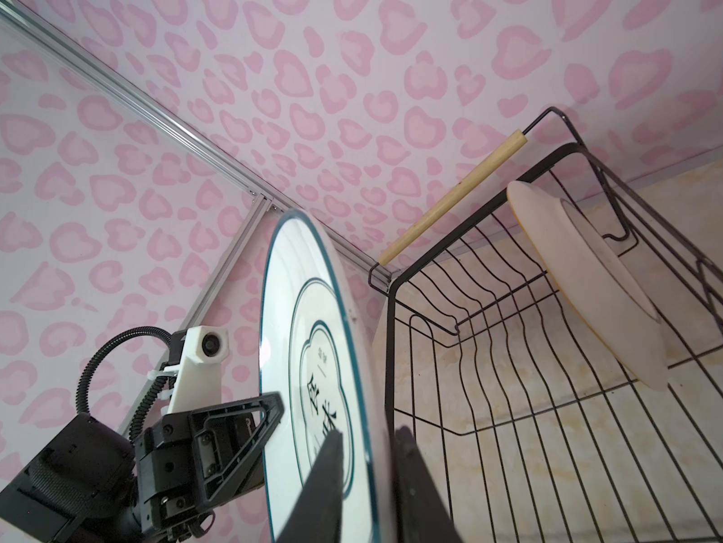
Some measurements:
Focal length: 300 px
real distance the starred plate at <591, 291> to the spot at pixel <186, 501>: 0.332 metres
the spot at pixel <53, 63> distance to camera: 0.602 metres
d(the spot at pixel <716, 131>, the spot at pixel <659, 426>): 0.339 metres
the spot at pixel <426, 64> → the spot at pixel <207, 223> length: 0.546 metres
